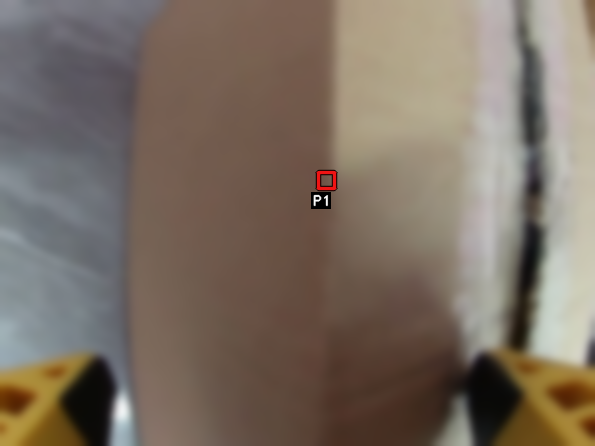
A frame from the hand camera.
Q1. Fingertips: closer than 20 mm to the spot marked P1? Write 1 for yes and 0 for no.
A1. 0

